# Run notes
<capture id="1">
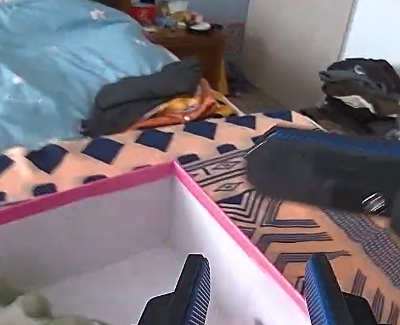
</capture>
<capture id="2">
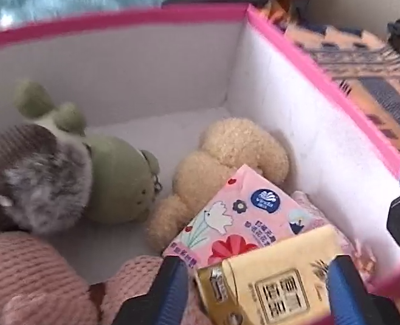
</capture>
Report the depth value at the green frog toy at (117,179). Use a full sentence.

The depth of the green frog toy at (117,179) is 20 centimeters.

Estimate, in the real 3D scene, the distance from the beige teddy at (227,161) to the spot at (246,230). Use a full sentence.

The 3D distance between the beige teddy at (227,161) and the spot at (246,230) comes to 6 centimeters.

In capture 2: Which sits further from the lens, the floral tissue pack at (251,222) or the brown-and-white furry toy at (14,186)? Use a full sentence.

Depth comparison of the brown-and-white furry toy at (14,186) and the floral tissue pack at (251,222): the farther is the floral tissue pack.

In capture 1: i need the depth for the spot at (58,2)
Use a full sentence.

The distance from the camera to the spot at (58,2) is 139 centimeters.

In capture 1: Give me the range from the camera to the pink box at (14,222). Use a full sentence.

Seen from the camera, the pink box at (14,222) lies at a depth of 25 centimeters.

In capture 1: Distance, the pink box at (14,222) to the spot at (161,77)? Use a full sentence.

The spot at (161,77) lies at a distance from the pink box at (14,222) of about 62 centimeters.

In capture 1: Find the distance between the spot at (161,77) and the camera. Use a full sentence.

Seen from the camera, the spot at (161,77) lies at a depth of 82 centimeters.

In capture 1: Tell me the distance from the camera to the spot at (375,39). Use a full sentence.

The estimated depth of the spot at (375,39) from the camera is 153 centimeters.

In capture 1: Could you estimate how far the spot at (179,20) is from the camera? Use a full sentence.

The range from the camera to the spot at (179,20) is 201 centimeters.

